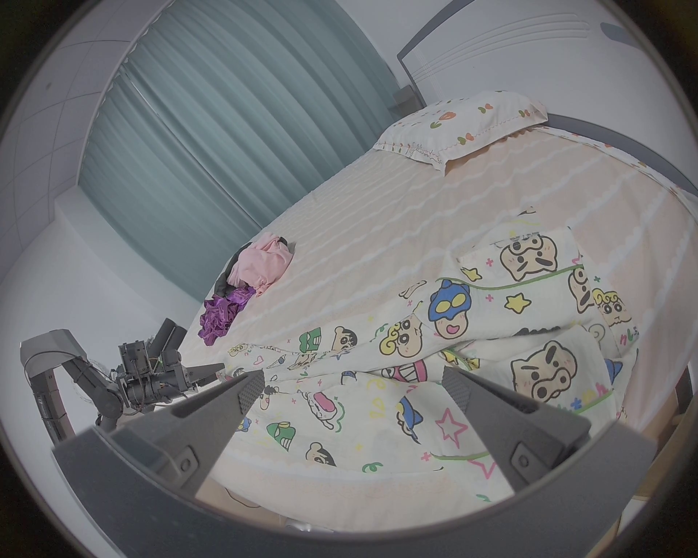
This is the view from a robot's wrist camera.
Tell me which of pixel [423, 140] and pixel [309, 225] is more distant from the lens. pixel [309, 225]
Estimate the camera's range to pixel [466, 124]. 327 millimetres
Depth reading at pixel [509, 207]? 216 millimetres
Which is nearer to us in this shot, pixel [306, 266] or pixel [236, 417]? pixel [236, 417]
For this image, determine the depth of pixel [302, 114]. 1085 millimetres
